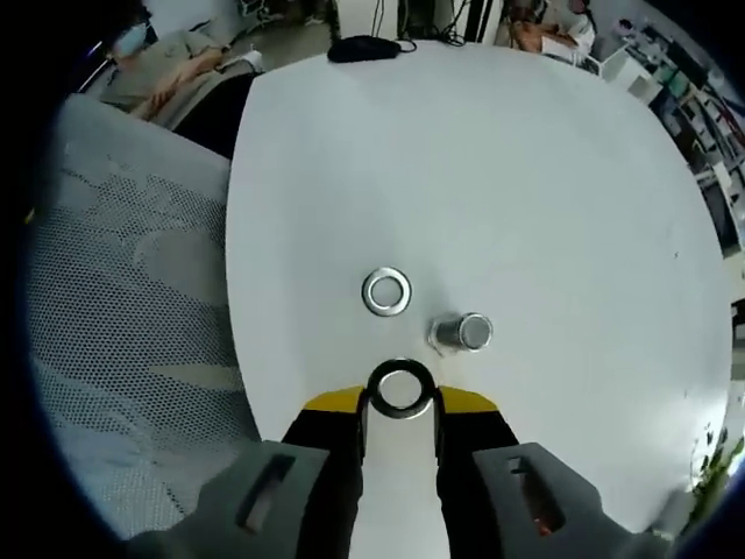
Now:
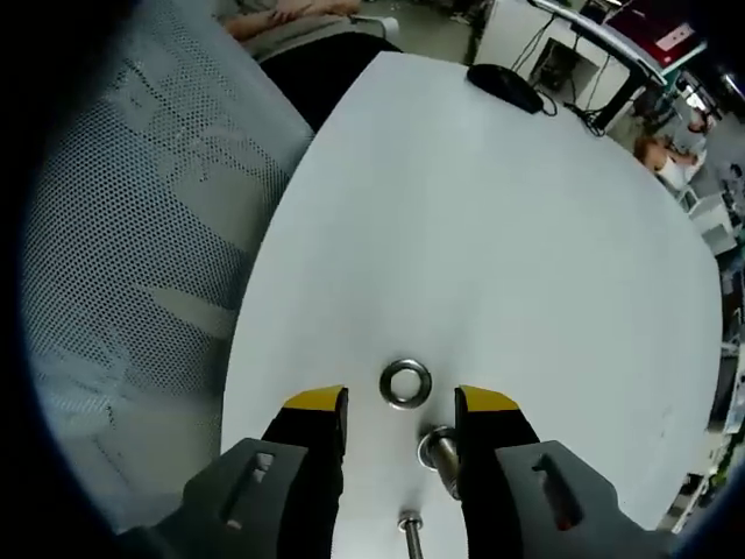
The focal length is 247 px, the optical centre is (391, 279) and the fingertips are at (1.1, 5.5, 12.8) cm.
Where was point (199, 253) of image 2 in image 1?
[190, 322]
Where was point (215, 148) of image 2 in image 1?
[160, 215]
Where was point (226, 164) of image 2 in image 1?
[174, 228]
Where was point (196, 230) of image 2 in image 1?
[176, 300]
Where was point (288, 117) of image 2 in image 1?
[205, 158]
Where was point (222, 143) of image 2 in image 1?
[163, 208]
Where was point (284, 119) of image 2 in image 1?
[203, 161]
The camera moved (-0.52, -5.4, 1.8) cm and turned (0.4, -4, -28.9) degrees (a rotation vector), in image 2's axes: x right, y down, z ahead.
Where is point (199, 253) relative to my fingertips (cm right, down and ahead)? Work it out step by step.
In image 1: (190, 322)
Lens distortion: too large to triangulate
Depth: about 16.0 cm
Right of the camera: about -16.1 cm
Down from the camera: about -2.2 cm
From the fingertips = (right, down, depth) - fingertips = (-16.1, -2.2, 16.0) - (1.1, 5.5, 12.8) = (-17.2, -7.7, 3.2) cm
Between the fingers? no
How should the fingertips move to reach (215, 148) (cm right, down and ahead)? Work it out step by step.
In image 1: (160, 215)
Lens distortion: too large to triangulate
Depth: about 14.2 cm
Right of the camera: about -14.4 cm
Down from the camera: about -10.7 cm
From the fingertips = (right, down, depth) - fingertips = (-14.4, -10.7, 14.2) - (1.1, 5.5, 12.8) = (-15.5, -16.2, 1.4) cm
Between the fingers? no
